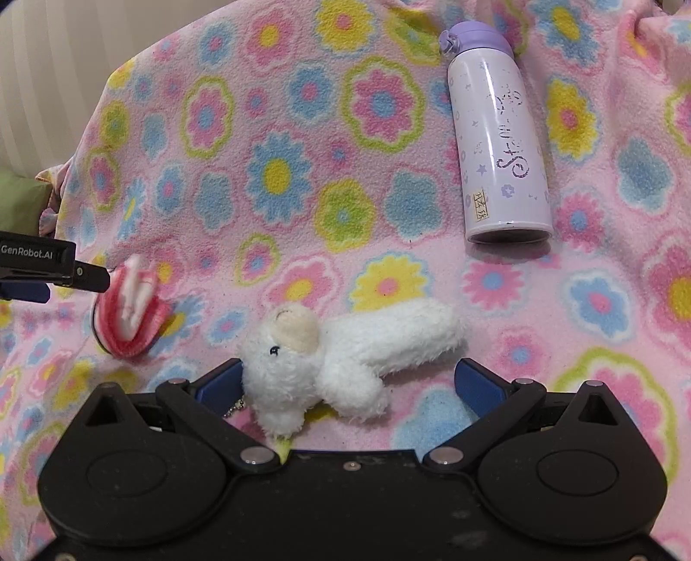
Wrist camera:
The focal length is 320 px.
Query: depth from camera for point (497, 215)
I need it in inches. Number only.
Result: 7.0
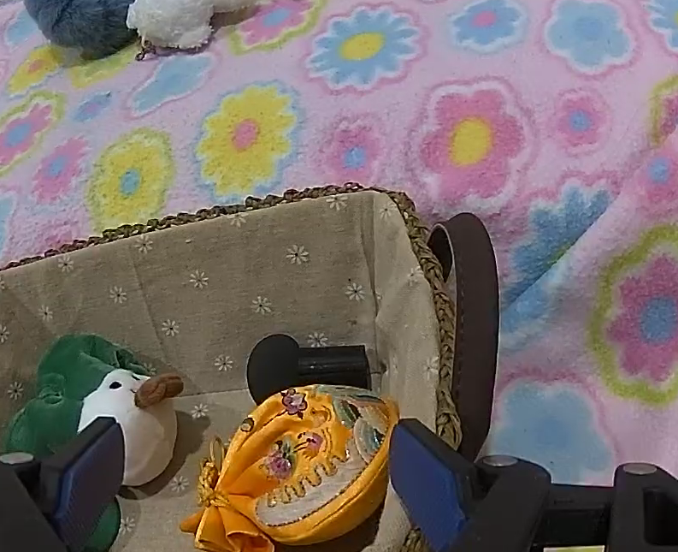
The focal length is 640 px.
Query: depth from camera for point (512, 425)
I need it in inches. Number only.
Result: 10.0
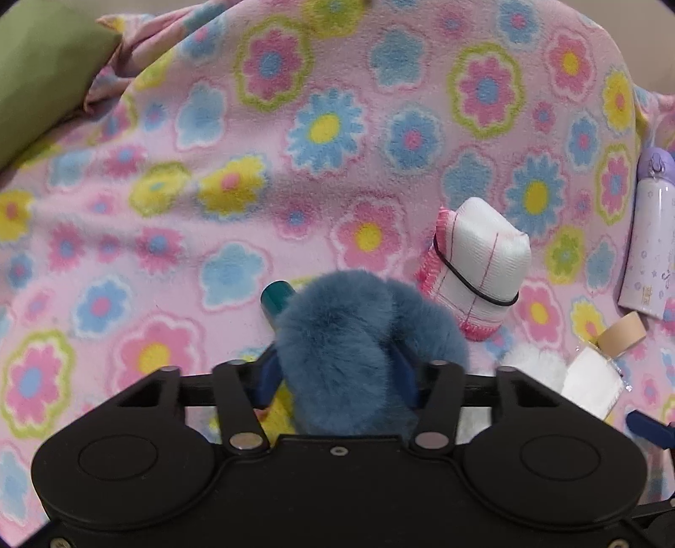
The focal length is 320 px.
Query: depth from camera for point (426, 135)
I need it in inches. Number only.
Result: 8.6
